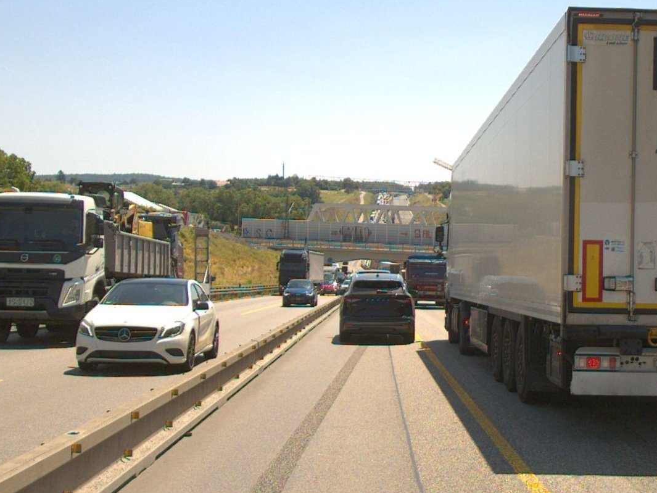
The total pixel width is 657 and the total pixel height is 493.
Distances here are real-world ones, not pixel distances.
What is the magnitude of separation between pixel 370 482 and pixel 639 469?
228 cm

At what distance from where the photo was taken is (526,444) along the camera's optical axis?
908 cm

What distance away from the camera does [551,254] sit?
1036 cm

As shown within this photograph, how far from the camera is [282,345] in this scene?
767 inches

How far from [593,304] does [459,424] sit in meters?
2.13

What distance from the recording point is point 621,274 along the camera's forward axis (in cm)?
893

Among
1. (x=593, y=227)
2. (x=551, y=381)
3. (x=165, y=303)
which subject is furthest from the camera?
(x=165, y=303)

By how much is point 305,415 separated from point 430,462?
303 cm

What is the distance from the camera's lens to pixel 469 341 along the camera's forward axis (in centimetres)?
1945

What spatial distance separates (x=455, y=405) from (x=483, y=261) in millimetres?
4958

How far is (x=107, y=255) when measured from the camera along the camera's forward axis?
23.2 metres

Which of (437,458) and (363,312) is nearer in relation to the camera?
(437,458)

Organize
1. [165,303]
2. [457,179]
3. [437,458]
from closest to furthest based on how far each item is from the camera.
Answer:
[437,458], [165,303], [457,179]

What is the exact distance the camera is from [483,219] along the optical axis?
54.0ft

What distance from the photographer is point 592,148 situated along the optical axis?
8920 mm

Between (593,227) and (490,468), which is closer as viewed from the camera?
(490,468)

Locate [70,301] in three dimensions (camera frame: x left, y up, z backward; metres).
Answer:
(5.58, -1.15, -22.07)

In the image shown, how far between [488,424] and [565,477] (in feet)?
8.58

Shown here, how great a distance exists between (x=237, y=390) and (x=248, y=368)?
1.79 metres

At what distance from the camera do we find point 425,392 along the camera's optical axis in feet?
43.2

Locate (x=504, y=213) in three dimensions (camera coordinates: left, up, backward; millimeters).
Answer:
(-2510, 453, -14089)

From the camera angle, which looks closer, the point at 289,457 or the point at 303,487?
the point at 303,487

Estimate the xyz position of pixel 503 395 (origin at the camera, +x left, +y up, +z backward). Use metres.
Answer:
(-2.29, -1.86, -12.91)
